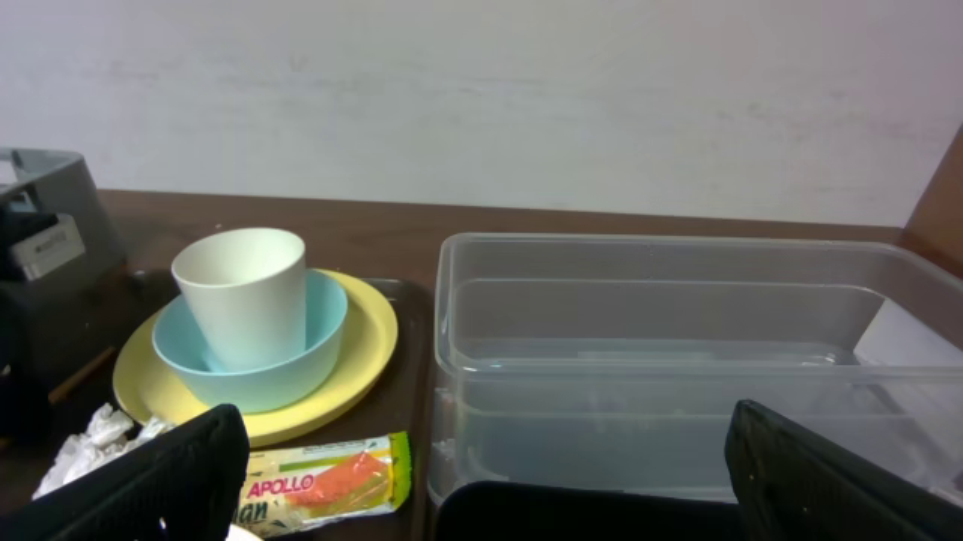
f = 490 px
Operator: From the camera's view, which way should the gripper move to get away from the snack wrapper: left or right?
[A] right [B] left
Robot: [A]
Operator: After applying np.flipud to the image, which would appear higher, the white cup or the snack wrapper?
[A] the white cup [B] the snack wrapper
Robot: [B]
